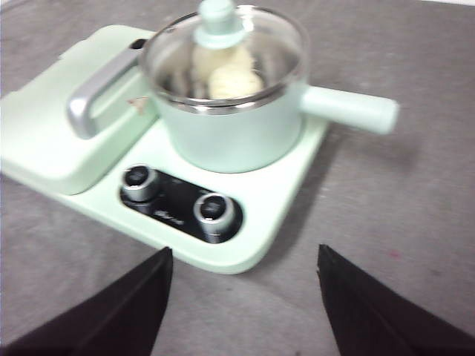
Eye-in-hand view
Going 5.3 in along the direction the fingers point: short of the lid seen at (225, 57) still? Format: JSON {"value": true}
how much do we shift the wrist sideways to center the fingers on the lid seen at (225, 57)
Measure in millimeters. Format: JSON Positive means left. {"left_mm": 19}
